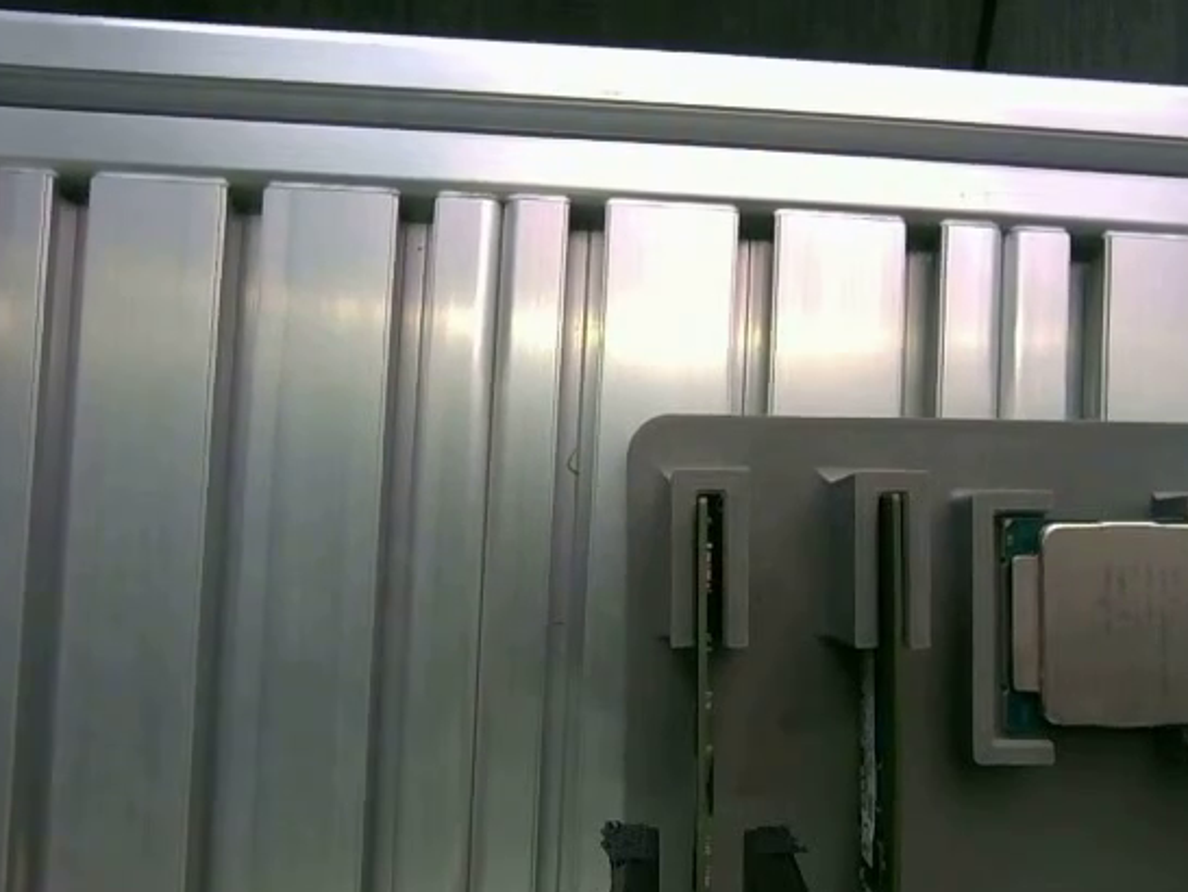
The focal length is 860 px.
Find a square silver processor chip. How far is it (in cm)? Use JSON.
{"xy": [1128, 592], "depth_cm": 17.9}
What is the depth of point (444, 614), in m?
0.195
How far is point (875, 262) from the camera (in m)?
0.201
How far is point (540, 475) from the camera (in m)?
0.197
